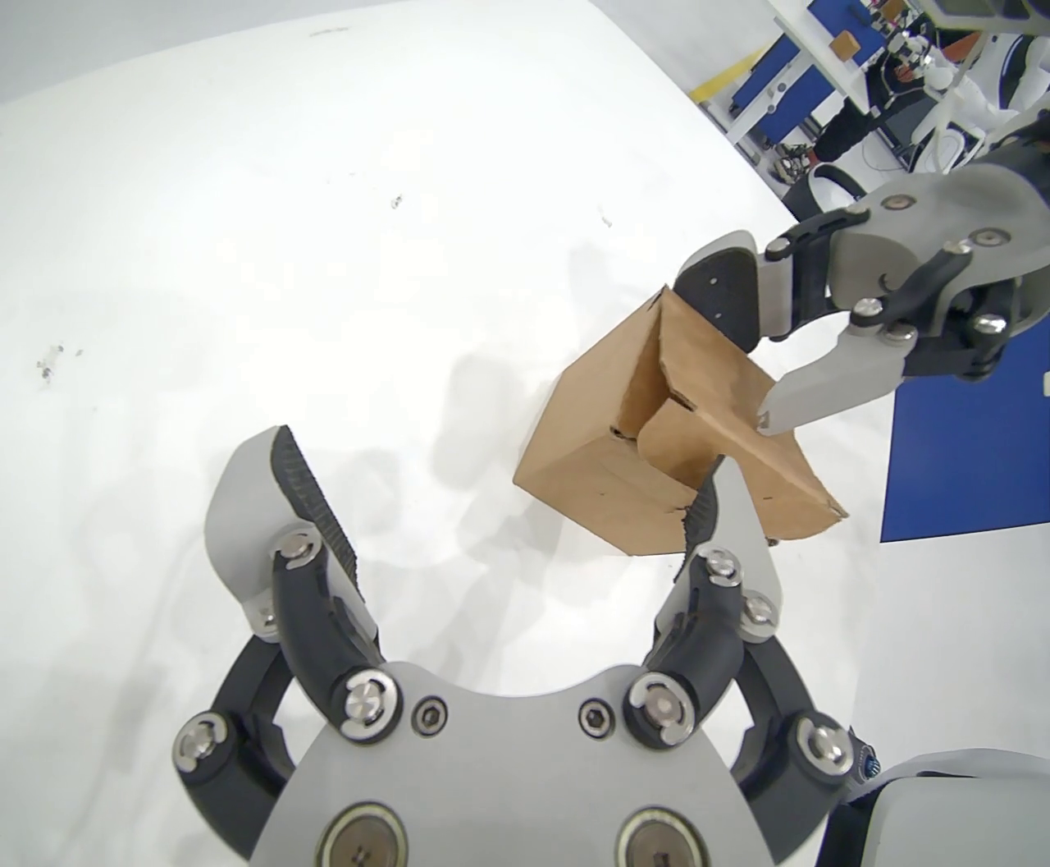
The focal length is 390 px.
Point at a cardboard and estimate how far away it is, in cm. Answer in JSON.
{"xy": [636, 423], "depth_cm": 13.6}
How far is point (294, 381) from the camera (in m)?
0.168
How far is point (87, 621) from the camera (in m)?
0.118
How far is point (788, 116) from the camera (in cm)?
200.5
